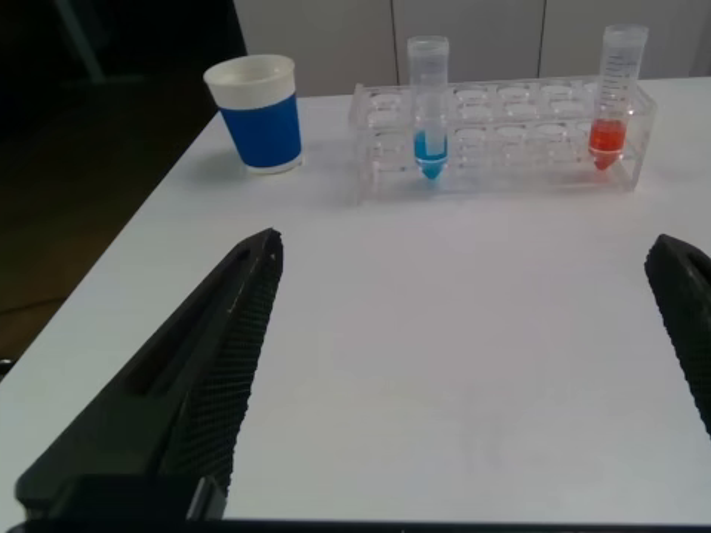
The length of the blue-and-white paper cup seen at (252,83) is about 11 cm.
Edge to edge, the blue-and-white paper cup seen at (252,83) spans 6 cm.
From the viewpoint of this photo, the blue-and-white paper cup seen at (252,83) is 39 cm away.
